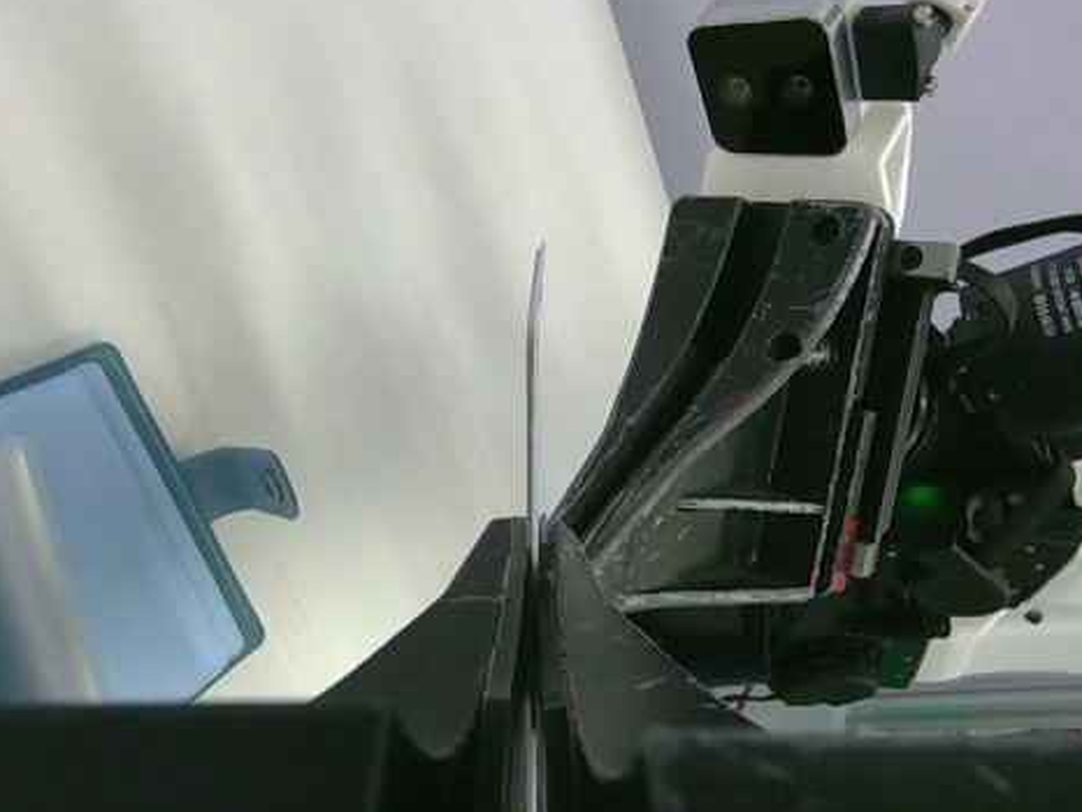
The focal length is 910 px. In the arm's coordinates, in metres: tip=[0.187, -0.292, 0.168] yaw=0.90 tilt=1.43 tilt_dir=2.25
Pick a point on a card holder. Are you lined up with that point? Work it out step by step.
Card holder: pixel (12, 546)
Going straight down, the gripper lands at: (50, 644)
Error right in the image ≈ -0.016 m
Error up in the image ≈ 0.020 m
Image right, in the arm's axes = (cos(yaw), sin(yaw)) = (cos(0.90), sin(0.90)) = (0.622, 0.783)
Image up, in the arm's axes = (-sin(yaw), cos(yaw)) = (-0.783, 0.622)
Move = error right * image right + error up * image up = -0.016 * (0.622, 0.783) + 0.020 * (-0.783, 0.622) = (-0.026, 0.000) m
Goal = tip + move = (0.187, -0.292) + (-0.026, 0.000) = (0.161, -0.292) m
Length of the move = sqrt((-0.026)^2 + 0.000^2) = 0.026 m
Lined up (within 0.02 m)? 0.026 >= 0.02, so no
